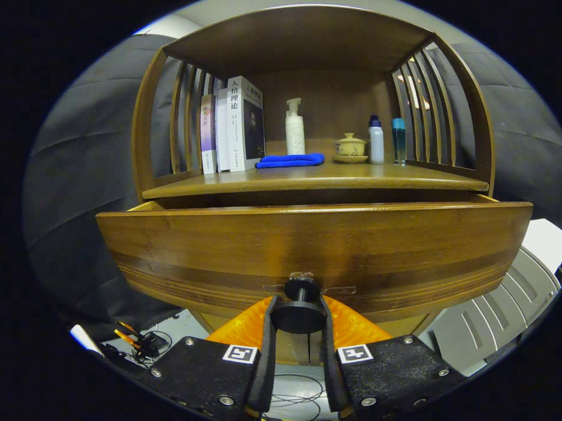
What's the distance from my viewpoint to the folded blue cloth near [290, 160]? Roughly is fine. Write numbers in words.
Four hundred one millimetres

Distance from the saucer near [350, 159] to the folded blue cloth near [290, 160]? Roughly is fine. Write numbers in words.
One hundred thirty-seven millimetres

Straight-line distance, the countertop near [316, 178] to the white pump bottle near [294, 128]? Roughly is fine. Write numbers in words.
Two hundred seventy-nine millimetres

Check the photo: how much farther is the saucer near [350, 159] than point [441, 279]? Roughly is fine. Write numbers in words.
Two hundred seventy-eight millimetres

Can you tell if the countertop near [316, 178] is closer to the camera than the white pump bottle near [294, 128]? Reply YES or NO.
YES

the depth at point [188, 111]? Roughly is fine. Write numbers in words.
Three hundred forty-nine millimetres

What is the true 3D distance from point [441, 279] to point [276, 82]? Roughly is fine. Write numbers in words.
Six hundred sixty-one millimetres

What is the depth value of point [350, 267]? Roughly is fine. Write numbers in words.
One hundred thirty-four millimetres

